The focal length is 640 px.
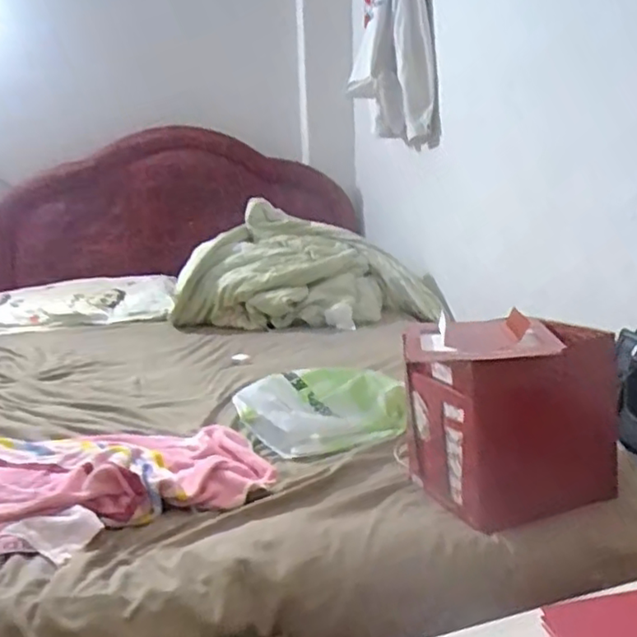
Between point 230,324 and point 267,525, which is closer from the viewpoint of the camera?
point 267,525

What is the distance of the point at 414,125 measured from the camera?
192.8 cm

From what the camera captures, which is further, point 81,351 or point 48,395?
point 81,351

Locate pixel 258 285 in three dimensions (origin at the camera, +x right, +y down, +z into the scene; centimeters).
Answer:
(-18.4, -10.1, 192.9)

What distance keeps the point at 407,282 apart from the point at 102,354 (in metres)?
0.939

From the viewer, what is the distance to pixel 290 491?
3.160 feet

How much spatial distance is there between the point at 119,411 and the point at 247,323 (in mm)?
678

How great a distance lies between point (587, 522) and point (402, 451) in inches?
14.89

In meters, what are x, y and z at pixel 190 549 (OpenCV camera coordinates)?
(-0.164, 0.295, 0.813)

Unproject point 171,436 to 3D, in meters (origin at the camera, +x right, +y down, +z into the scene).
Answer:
(-0.274, 0.220, 1.186)

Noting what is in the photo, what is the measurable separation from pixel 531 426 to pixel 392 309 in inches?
42.84

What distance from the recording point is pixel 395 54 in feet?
6.395

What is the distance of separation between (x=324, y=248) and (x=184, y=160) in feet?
2.438

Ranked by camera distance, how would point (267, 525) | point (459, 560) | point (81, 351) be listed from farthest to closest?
1. point (81, 351)
2. point (267, 525)
3. point (459, 560)

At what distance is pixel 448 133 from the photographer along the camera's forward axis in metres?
1.936

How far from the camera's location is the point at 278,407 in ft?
3.846

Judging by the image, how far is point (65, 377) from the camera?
1.672 meters

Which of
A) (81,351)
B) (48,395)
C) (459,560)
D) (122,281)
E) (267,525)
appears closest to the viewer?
(459,560)

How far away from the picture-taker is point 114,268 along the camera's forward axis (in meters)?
2.577

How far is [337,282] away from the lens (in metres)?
1.877

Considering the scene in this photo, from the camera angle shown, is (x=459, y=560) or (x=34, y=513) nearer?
(x=459, y=560)

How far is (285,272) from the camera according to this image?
6.345 feet

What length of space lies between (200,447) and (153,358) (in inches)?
28.90
